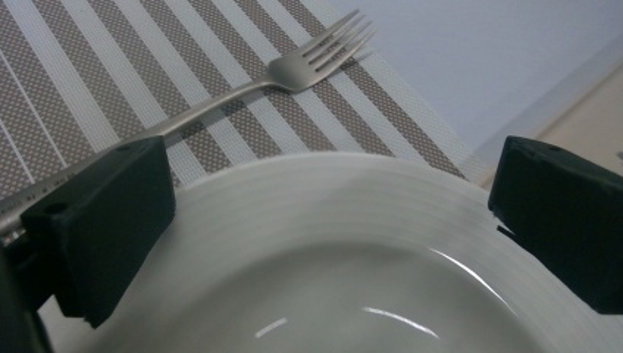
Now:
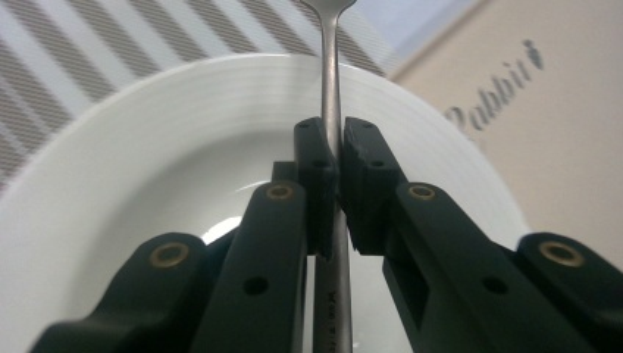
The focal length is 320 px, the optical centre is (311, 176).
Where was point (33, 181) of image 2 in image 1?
hidden
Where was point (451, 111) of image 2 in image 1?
hidden
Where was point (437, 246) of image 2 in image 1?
on the gripper
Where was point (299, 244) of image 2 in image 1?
on the gripper
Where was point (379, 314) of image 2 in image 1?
out of view
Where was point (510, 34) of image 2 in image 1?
[597, 141]
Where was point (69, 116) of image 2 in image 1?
hidden
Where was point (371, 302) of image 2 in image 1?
out of view
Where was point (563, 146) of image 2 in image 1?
out of view
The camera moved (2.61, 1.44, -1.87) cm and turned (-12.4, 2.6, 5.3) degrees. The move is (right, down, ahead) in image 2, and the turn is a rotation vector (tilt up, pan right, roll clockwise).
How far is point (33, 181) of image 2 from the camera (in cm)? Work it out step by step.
Same point in image 1: hidden, so can't triangulate
Depth by eye: about 10.5 cm
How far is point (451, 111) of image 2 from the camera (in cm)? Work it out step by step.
Same point in image 1: hidden, so can't triangulate
Depth by eye: about 17.6 cm
